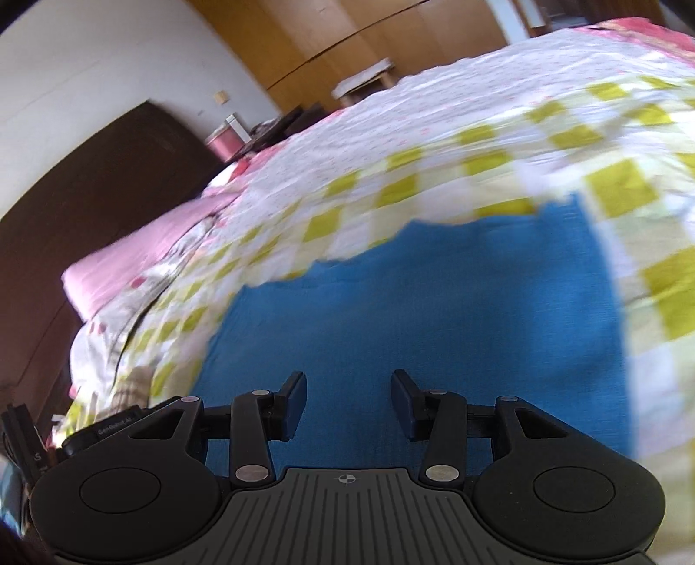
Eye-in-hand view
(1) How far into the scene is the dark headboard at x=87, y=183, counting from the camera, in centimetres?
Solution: around 87.0 centimetres
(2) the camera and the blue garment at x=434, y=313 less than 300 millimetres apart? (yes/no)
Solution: yes
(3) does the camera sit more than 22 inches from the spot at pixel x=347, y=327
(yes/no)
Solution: no
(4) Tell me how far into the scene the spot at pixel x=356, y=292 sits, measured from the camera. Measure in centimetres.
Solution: around 27.3 centimetres
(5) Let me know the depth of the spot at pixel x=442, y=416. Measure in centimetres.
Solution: around 8.1 centimetres
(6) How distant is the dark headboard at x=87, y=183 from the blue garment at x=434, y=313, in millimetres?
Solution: around 1314 millimetres
